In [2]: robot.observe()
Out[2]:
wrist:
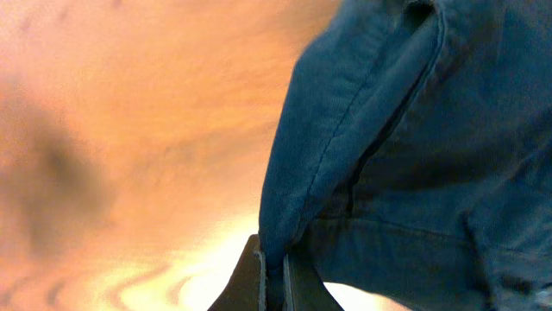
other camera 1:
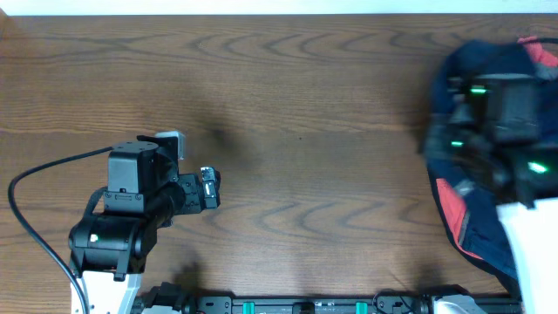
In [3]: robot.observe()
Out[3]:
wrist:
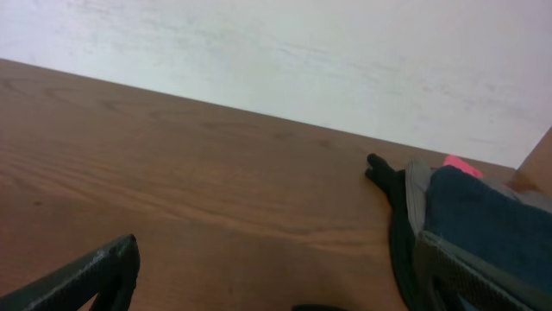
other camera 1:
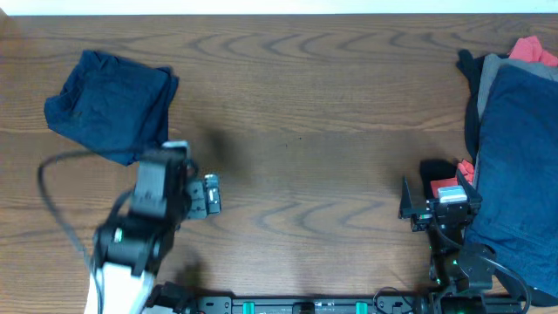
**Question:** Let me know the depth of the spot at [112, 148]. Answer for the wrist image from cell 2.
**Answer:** 42 centimetres.

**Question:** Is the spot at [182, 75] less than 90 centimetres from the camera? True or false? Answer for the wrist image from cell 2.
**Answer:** True.

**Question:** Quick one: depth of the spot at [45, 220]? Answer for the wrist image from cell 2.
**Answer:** 44 centimetres.

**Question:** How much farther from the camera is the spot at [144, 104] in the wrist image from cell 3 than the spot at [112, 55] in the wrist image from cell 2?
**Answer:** 10 centimetres.

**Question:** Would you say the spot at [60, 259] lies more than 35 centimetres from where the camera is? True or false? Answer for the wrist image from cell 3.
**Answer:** False.

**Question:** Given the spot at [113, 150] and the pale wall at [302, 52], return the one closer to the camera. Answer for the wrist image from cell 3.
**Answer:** The spot at [113, 150].

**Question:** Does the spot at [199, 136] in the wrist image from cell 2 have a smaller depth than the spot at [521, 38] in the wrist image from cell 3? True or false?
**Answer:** True.

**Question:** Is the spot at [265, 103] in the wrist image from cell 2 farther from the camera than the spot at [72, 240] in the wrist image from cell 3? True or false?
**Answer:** True.

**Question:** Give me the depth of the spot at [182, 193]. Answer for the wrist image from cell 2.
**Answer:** 39 centimetres.

